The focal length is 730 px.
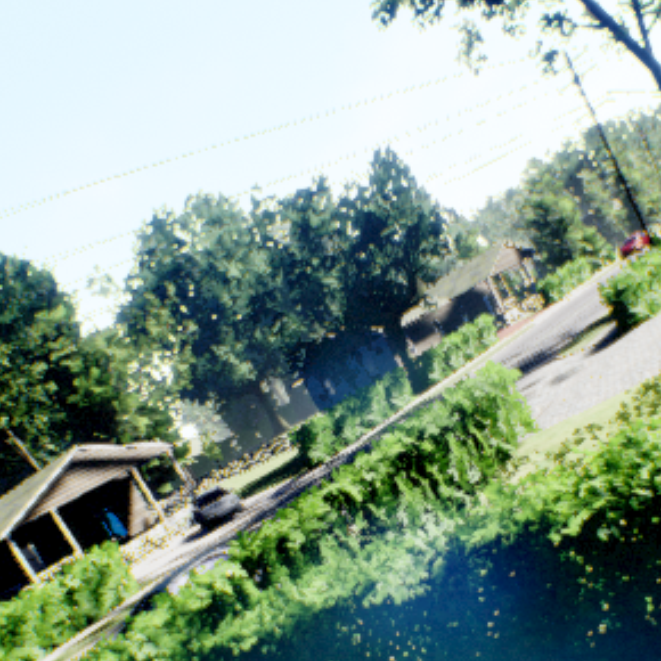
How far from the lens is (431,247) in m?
43.7

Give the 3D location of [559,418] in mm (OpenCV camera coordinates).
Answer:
(5546, 2159, 17007)

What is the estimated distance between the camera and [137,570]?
1342 inches

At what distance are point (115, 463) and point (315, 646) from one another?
3423 cm

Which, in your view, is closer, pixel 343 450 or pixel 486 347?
pixel 343 450

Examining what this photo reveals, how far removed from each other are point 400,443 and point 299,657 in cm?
581

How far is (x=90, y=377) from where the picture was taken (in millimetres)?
65620

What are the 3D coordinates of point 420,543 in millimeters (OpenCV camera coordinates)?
(853, 2012, 6539)

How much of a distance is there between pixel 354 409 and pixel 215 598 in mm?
29293

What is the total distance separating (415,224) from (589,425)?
32.2m

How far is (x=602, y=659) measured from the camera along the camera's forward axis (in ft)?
17.8

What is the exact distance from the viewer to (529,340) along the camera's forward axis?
41.0m

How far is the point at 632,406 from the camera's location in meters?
12.9

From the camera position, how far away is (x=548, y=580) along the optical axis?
585cm

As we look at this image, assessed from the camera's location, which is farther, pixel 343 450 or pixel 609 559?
pixel 343 450

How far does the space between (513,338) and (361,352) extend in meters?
16.5

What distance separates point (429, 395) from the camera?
40151 millimetres

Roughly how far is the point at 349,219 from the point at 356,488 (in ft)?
110

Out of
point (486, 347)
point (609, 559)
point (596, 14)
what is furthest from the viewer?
point (486, 347)

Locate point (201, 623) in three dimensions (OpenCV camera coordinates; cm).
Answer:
(-169, 388, 925)

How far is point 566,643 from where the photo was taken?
18.4 ft

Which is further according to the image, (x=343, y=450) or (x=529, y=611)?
(x=343, y=450)

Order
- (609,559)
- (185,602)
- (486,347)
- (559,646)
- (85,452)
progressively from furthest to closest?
(486,347) > (85,452) > (185,602) > (559,646) > (609,559)
